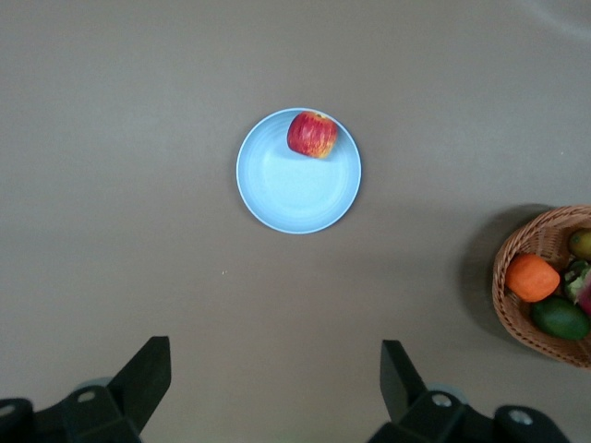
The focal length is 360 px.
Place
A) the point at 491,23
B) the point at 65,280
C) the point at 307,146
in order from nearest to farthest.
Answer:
the point at 307,146, the point at 491,23, the point at 65,280

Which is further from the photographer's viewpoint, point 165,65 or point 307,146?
point 165,65

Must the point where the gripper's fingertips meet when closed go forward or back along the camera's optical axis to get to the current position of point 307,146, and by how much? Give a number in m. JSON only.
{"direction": "forward", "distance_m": 0.355}

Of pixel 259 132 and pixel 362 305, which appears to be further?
pixel 362 305

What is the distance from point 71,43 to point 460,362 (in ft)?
2.81

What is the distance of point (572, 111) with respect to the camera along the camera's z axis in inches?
22.71

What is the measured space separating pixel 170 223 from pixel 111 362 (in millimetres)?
290

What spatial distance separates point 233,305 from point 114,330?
0.23 meters

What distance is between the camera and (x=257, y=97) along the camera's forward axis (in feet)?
1.89

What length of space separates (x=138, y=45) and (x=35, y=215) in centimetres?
33.7

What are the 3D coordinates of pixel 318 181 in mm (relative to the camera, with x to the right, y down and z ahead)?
(32, -73, 590)

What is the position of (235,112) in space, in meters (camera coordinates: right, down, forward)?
(-0.103, -0.184, 0.580)

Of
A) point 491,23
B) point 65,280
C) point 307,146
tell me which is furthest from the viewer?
point 65,280

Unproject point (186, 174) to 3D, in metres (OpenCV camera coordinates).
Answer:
(-0.188, -0.085, 0.598)

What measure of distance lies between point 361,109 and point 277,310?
37.2cm

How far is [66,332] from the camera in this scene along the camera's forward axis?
2.123ft

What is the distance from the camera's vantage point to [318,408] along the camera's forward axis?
67.1 cm

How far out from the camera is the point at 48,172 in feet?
1.96

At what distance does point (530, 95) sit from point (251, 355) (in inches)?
25.51

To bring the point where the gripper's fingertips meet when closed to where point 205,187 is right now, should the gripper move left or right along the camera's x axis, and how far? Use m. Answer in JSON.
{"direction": "left", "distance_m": 0.146}

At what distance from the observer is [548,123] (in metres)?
0.58

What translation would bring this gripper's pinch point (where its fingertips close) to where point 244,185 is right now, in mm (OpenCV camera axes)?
(-77, -126, 417)

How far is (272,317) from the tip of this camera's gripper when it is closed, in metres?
0.49

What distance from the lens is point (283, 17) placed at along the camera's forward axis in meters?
0.56

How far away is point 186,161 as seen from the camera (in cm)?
59.4

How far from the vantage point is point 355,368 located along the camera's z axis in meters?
0.66

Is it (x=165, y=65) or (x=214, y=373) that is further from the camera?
(x=214, y=373)
